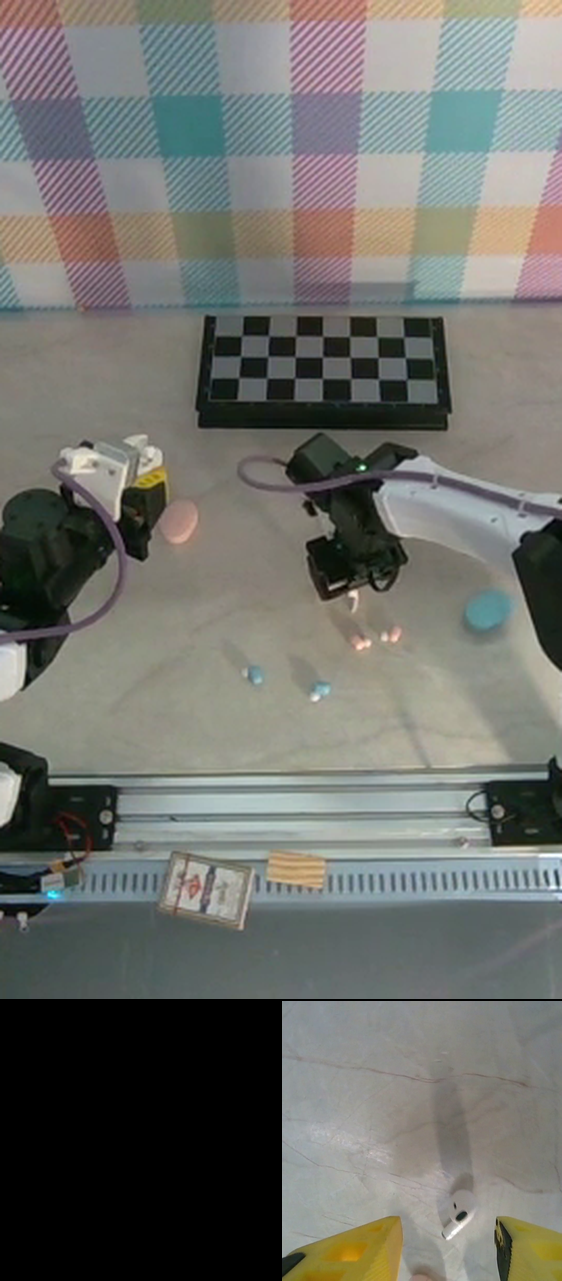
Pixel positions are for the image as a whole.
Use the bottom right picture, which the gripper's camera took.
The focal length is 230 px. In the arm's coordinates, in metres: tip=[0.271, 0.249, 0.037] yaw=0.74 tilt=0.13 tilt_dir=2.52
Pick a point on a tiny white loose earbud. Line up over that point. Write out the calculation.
Tiny white loose earbud: at (458, 1214)
Spot straight below the gripper: (449, 1194)
Error right in the image ≈ 0.005 m
Error up in the image ≈ -0.008 m
Image right, in the arm's axes = (cos(yaw), sin(yaw)) = (cos(0.74), sin(0.74)) = (0.738, 0.674)
Image up, in the arm's axes = (-sin(yaw), cos(yaw)) = (-0.674, 0.738)
Move = error right × image right + error up × image up = 0.005 × (0.738, 0.674) + (-0.008) × (-0.674, 0.738) = (0.009, -0.003) m
Goal = tip + move = (0.271, 0.249) + (0.009, -0.003) = (0.280, 0.246) m
Distance to move = √(0.009² + (-0.003)²) = 0.009 m
Lined up before the move (within 0.02 m)? 0.009 < 0.02, so yes
